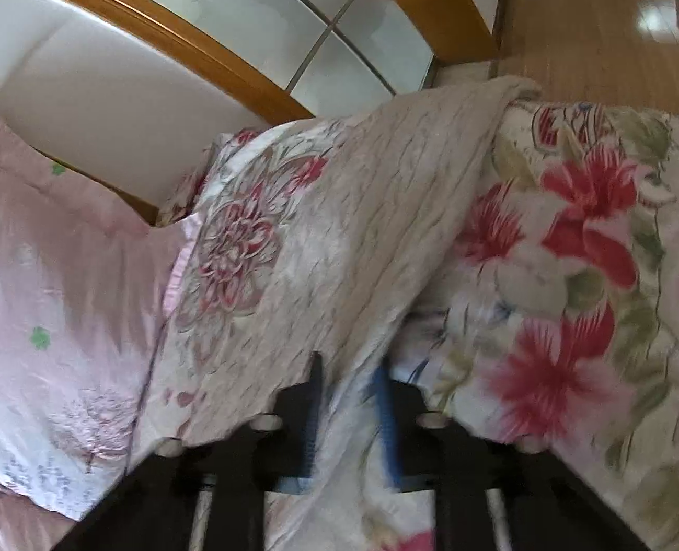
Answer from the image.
I want the depth gap: how far behind pixel (352,454) is pixel (359,204)? -> 1.8 inches
Guess how far the floral bed cover @ (611,279) is from the lens. -> 3.4 inches
Tell me the distance between the floral bed cover @ (611,279) and pixel (151,62). -> 21.2 inches
